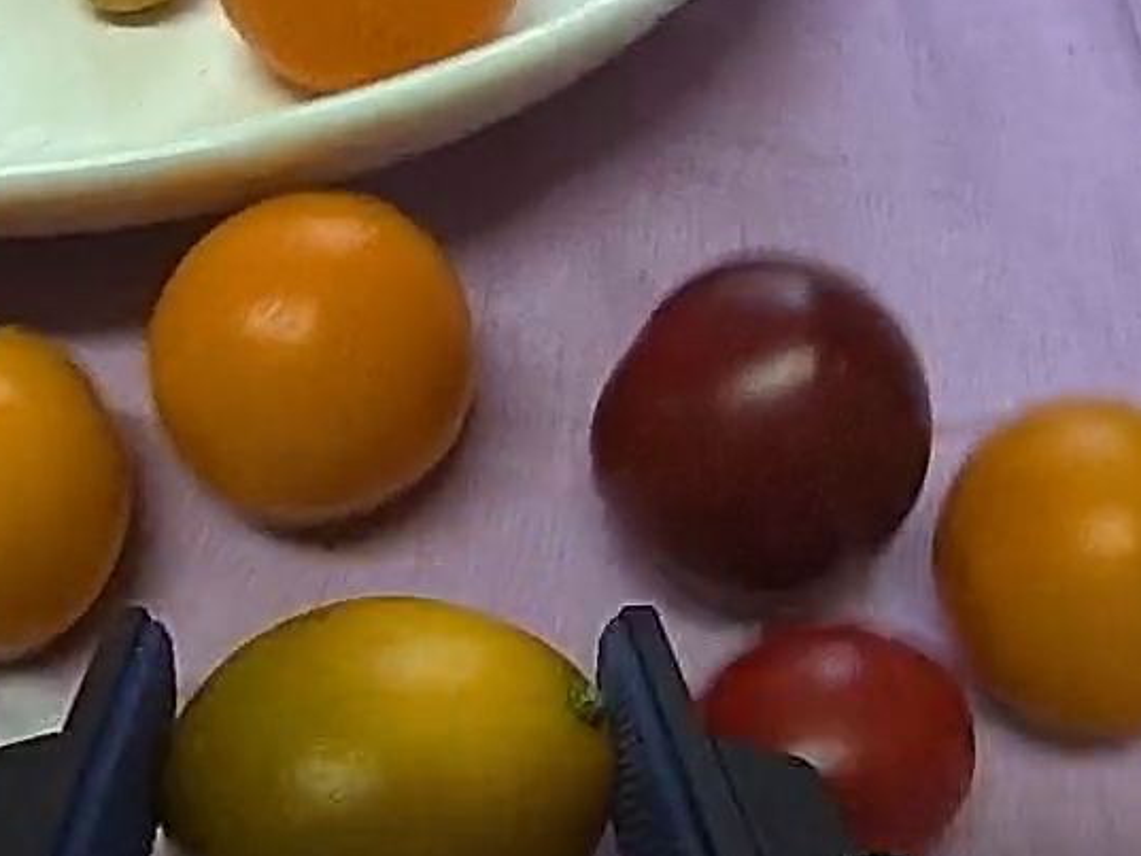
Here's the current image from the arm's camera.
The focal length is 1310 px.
### If you crop this photo from the top edge downward, is the yellow-green fruit seen at 381,789 the last of the two to be cut away, compared with the dark red plum?
A. no B. yes
B

### In which direction, left or right, would the dark red plum travel across the frame if it were taken away from the middle?
A. left B. right
B

### If you listed the objects in the order a Hebrew reader scans a line, which comes first, the red tomato seen at 846,738 or the orange seen at 1099,566?
A. the red tomato B. the orange
B

### Taking image rows numbered from the top, is the row of the dark red plum minus the row of the red tomato seen at 846,738 negative or positive?
A. negative B. positive
A

### If a zoomed-in crop is centered on the dark red plum and I want it on the yellow-green fruit seen at 381,789 instead, which way do I slide the crop, right or left?
A. right B. left
B

### Which side of the frame should the arm head for if it wants to touch the red tomato seen at 846,738: right or left?
A. left B. right
B

